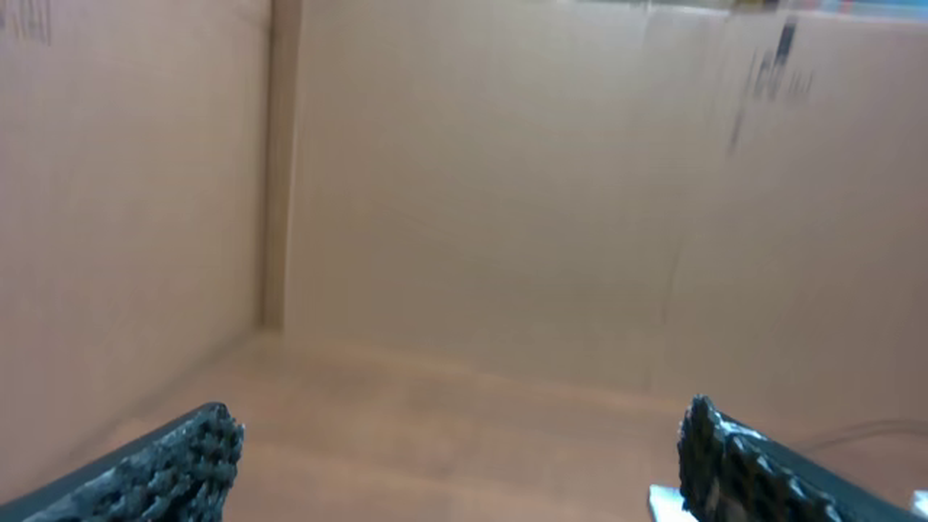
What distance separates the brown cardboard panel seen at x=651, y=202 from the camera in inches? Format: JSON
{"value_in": 36.3}
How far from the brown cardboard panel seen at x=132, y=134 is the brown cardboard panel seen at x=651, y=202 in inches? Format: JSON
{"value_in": 34.3}
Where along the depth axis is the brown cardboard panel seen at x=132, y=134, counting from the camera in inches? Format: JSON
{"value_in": 25.4}
